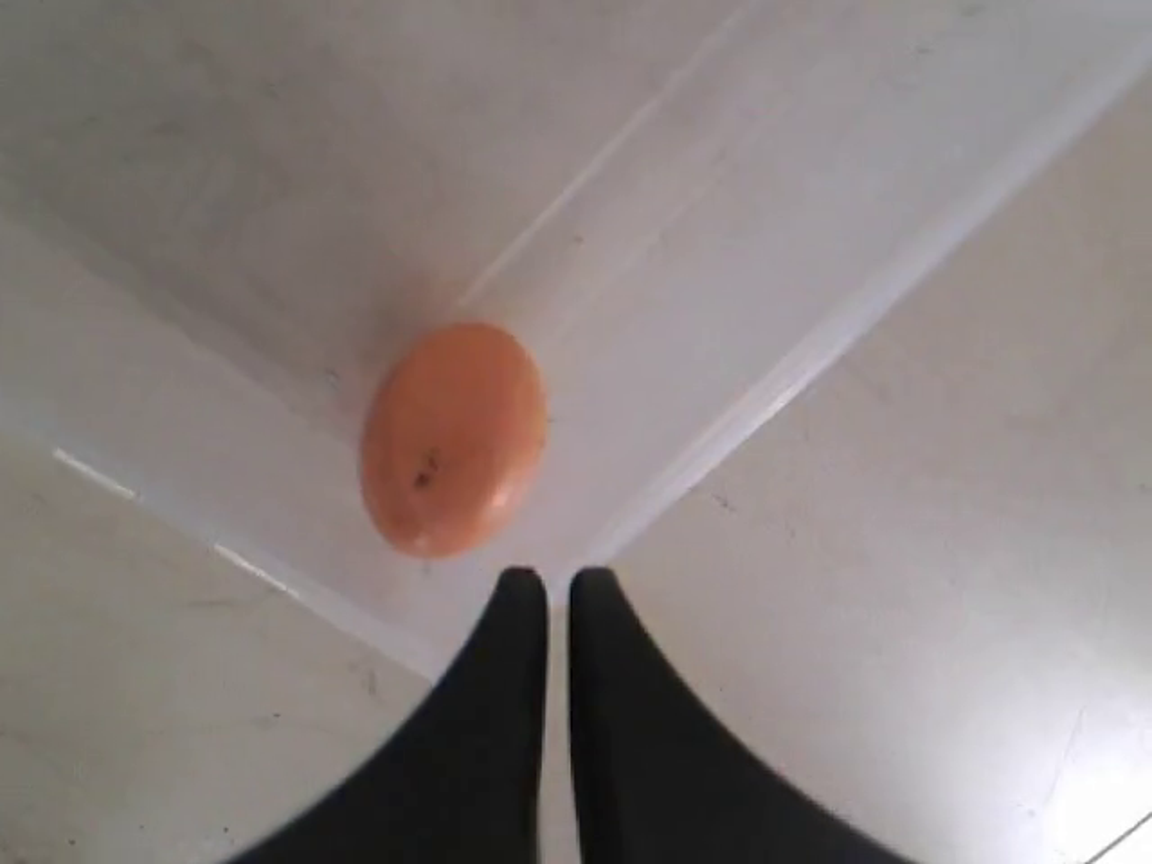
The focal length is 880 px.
Planning a pinch grasp: is the egg narrower than the 0.02m finger gap? Return a boolean.
=> false
the depth at the egg in m? A rough figure will do.
=> 0.20
